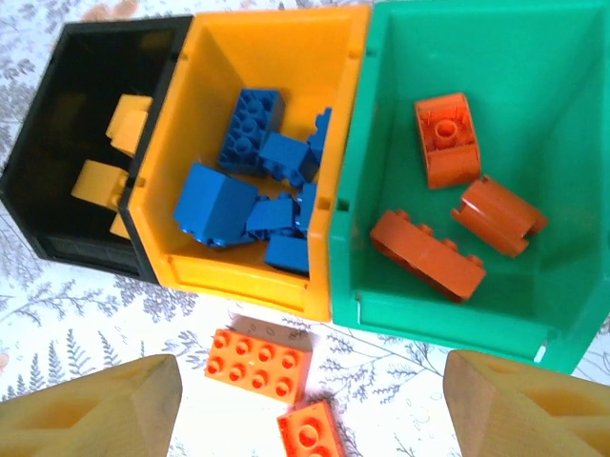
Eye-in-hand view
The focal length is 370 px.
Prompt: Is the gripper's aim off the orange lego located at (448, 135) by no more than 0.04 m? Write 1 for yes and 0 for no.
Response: 0

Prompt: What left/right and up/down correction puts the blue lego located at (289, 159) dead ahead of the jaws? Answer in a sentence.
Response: It needs 0.012 m left and 0.008 m up.

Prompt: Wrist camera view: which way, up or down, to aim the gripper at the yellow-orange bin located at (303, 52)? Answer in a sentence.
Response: Head up to aim at the yellow-orange bin.

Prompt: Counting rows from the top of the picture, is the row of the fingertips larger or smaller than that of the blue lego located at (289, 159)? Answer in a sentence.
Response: The row number is larger for the fingertips.

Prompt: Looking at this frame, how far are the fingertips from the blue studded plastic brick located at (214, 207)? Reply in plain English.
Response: About 0.145 m from the blue studded plastic brick located at (214, 207).

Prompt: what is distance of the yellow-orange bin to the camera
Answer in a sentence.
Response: I'd say 0.245 m.

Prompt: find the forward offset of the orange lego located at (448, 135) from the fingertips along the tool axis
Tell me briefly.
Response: Looks like 0.174 m.

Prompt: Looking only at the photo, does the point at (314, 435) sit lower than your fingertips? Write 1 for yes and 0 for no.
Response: 1.

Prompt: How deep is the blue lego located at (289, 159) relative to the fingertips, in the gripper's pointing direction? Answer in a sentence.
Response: That'd be 0.174 m.

